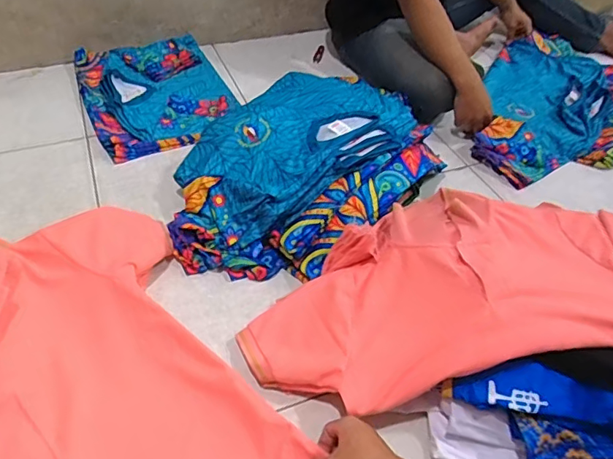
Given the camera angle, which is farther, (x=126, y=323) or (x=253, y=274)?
(x=253, y=274)

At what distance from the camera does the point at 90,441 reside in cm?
66.5

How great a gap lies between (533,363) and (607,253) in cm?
23.5

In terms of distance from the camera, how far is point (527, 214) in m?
0.816

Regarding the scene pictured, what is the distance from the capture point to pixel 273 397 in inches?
28.73

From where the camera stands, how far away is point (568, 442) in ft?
2.149

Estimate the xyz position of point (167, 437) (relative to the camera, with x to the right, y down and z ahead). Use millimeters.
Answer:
(-185, 278, 674)

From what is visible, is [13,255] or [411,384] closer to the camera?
[411,384]

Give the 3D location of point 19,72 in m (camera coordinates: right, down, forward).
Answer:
(-0.774, -0.423, 1.362)

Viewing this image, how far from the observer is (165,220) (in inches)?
38.74

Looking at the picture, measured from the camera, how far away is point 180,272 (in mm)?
893

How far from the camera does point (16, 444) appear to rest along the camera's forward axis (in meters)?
0.655

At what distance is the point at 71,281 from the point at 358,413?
1.602 feet

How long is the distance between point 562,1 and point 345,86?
0.866m

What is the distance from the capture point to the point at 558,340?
2.112 feet

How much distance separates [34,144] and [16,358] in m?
0.620

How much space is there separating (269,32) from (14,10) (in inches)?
27.08

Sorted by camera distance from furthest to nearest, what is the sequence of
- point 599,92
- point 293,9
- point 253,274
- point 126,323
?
point 293,9 > point 599,92 > point 253,274 > point 126,323

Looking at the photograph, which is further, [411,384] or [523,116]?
[523,116]

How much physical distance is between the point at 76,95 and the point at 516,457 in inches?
48.60

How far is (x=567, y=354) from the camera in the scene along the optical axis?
0.631 m

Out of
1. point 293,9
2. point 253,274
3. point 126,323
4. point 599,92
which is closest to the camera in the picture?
point 126,323

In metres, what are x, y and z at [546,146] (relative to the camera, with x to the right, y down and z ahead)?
(0.547, -0.190, 1.148)
